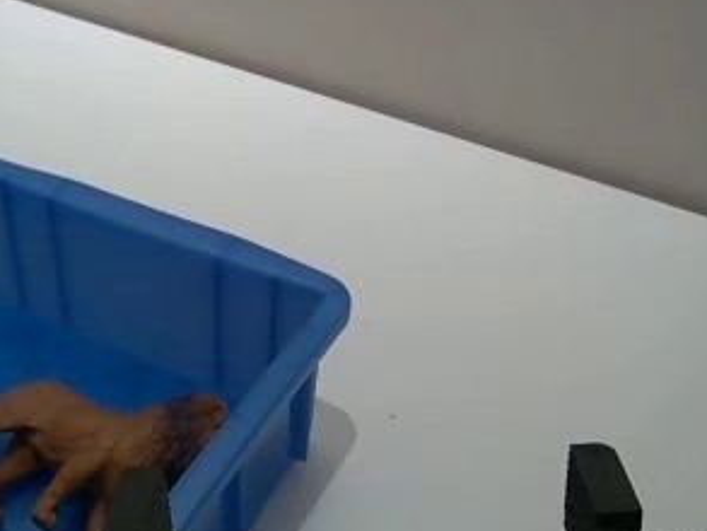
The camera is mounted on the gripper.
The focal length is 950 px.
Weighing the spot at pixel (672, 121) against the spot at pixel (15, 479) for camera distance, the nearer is the spot at pixel (15, 479).
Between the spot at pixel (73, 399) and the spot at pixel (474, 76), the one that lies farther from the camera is the spot at pixel (474, 76).
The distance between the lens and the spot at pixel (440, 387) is 397 mm.
